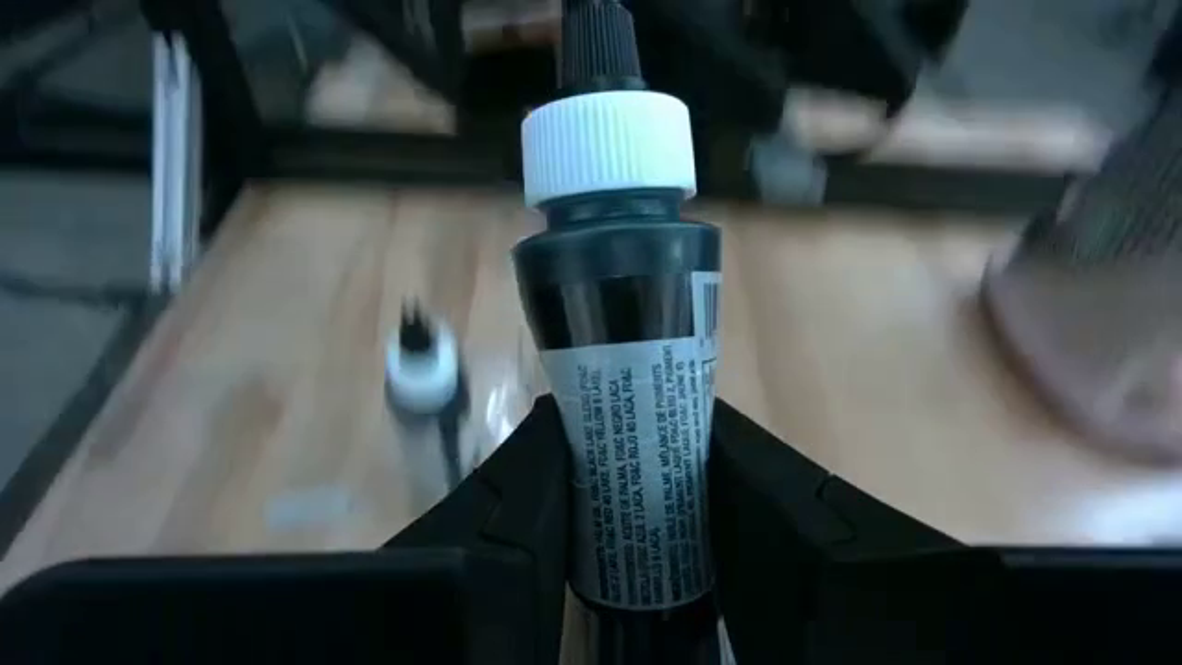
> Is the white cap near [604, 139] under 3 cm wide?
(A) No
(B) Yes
B
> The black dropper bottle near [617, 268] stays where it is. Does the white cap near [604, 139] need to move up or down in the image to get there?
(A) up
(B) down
B
